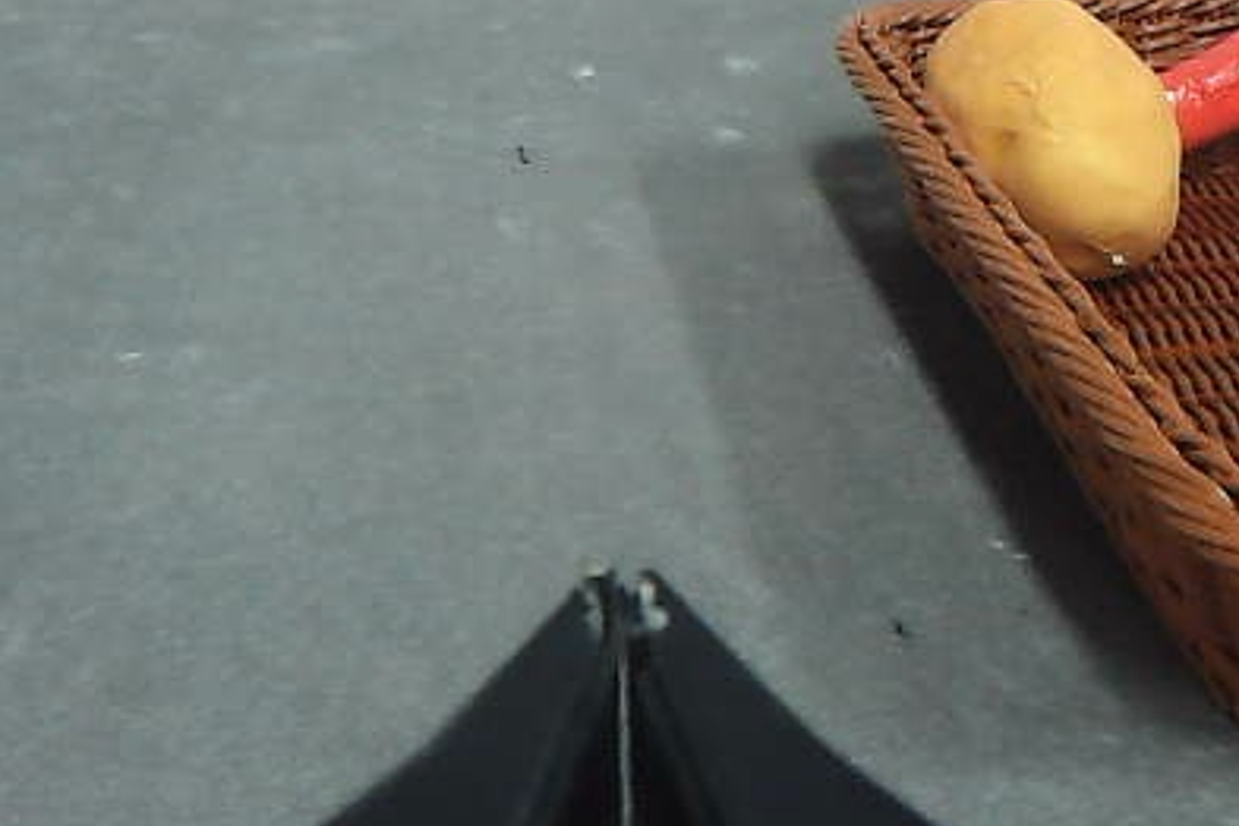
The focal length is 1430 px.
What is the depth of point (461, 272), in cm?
43.3
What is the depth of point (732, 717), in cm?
10.0
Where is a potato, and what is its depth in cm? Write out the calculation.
Pixel: (1045, 93)
Opposite edges: (975, 7), (1166, 238)
Size in pixels = sqrt((1166 - 975)^2 + (238 - 7)^2) = 300 px
Physical size: about 8.6 cm
Depth = focal length * physical size / size in pixels = 1430 * 8.6 / 300 = 41.0 cm
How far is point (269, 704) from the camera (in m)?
0.28
